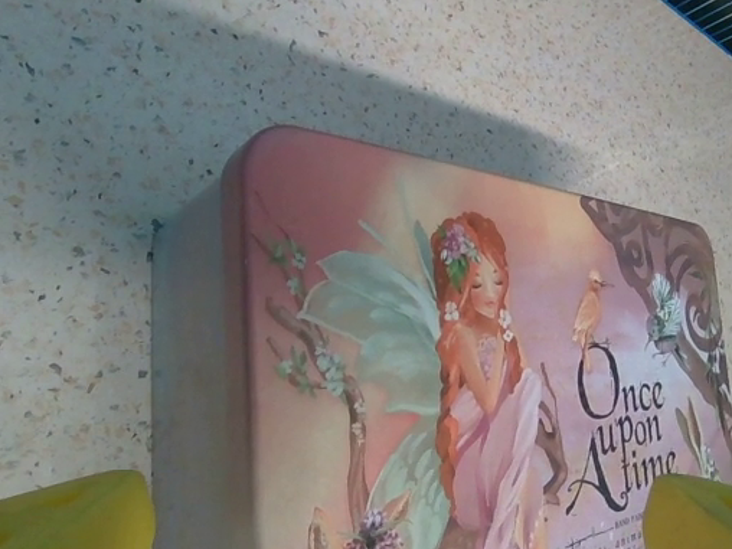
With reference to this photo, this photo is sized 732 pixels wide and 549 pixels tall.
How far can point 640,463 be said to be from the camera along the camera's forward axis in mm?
204

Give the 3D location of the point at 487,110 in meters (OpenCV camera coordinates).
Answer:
(0.069, -0.093, 0.318)

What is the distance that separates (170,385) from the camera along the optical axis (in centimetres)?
17.4

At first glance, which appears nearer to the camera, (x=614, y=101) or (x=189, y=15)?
(x=189, y=15)

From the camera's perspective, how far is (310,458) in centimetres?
12.5

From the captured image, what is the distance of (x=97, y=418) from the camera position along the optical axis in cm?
18.0

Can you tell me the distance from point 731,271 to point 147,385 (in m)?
0.49

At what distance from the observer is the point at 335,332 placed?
13.4cm

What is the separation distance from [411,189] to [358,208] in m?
0.02

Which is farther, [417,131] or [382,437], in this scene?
[417,131]

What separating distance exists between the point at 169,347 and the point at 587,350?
14.1cm

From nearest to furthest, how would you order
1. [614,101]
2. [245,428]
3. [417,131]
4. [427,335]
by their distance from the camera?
[245,428]
[427,335]
[417,131]
[614,101]

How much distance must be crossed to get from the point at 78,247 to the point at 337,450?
4.51 inches

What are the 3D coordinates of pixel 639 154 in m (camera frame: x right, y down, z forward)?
(0.205, -0.090, 0.414)

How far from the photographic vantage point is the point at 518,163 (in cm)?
32.6

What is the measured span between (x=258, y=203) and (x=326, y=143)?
2.6 cm

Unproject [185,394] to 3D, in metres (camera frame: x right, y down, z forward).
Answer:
(-0.052, 0.034, 0.161)

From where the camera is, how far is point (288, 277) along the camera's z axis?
0.13m

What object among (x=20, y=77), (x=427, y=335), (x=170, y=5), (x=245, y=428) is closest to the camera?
(x=245, y=428)

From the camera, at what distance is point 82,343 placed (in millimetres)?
181

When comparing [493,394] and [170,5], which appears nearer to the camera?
[493,394]

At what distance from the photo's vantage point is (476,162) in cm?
30.5

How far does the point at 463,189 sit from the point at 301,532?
0.343 feet
